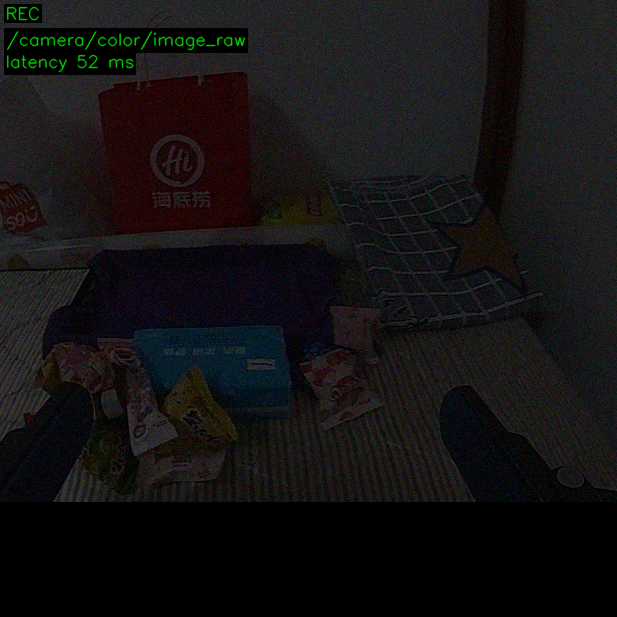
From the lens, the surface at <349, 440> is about 354 millimeters away.
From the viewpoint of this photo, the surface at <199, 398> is 318 millimeters away.
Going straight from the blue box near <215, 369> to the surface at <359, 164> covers 519 millimeters.
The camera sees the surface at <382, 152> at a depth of 751 millimeters.
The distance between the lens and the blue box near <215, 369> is 350 millimeters.
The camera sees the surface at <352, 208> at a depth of 609 millimeters.
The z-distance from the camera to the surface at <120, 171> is 586 millimeters.
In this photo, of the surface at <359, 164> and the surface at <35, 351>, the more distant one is the surface at <359, 164>.
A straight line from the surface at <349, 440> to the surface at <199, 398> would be 145 millimeters long.
